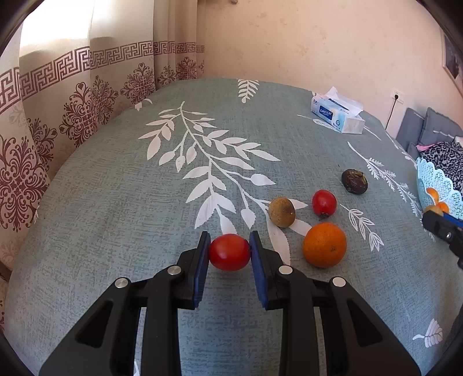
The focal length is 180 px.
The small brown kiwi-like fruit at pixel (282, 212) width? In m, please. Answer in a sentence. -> It's about 0.024 metres across.
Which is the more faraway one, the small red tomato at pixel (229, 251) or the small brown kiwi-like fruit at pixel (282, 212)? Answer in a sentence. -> The small brown kiwi-like fruit sits farther back.
